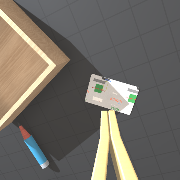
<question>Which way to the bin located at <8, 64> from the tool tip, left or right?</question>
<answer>Left.</answer>
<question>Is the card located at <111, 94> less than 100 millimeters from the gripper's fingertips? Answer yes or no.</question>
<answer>No.</answer>
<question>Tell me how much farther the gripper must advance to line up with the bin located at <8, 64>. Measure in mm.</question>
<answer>170 millimeters.</answer>
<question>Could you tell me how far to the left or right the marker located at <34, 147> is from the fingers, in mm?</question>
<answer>131 millimeters to the left.</answer>
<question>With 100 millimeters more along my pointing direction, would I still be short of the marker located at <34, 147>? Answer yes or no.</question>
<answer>No.</answer>
